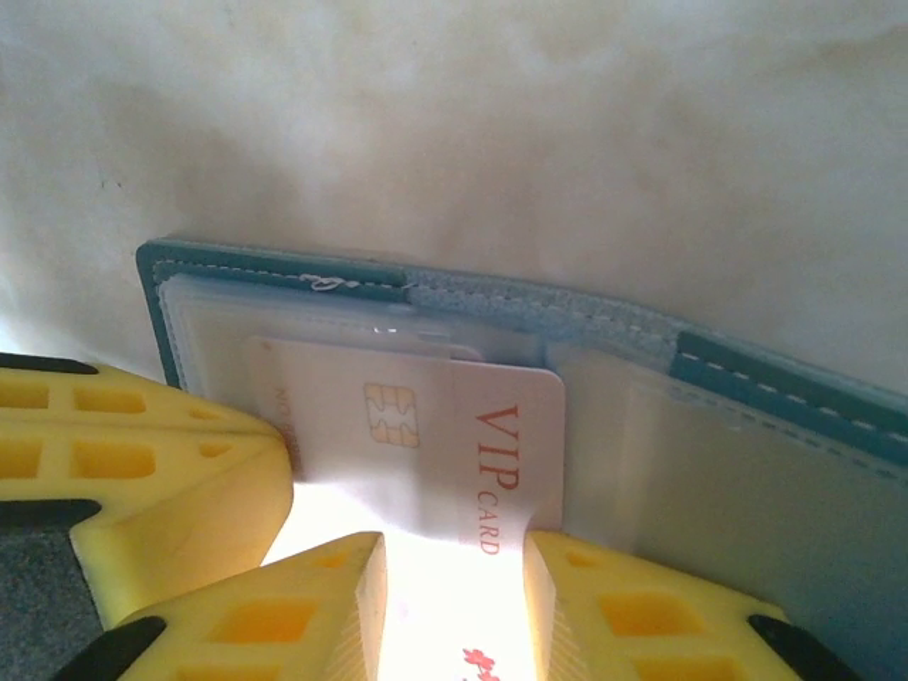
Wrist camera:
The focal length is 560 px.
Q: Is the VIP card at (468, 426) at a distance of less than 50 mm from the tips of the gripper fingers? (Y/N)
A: Y.
